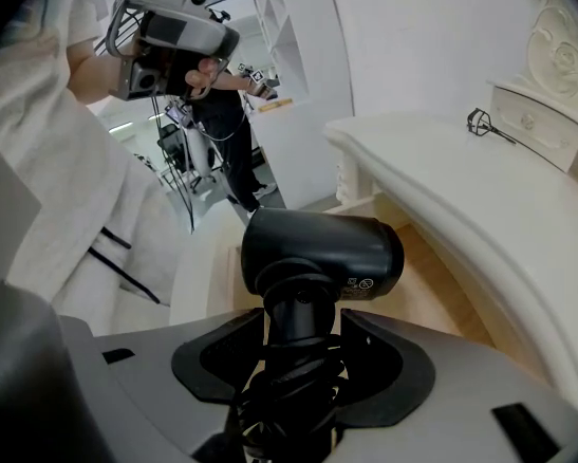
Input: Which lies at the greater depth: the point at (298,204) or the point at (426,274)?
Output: point at (298,204)
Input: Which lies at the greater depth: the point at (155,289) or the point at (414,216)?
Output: point at (155,289)
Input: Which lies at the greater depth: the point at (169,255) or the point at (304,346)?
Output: point at (169,255)
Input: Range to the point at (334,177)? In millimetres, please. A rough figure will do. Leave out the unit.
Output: 1033
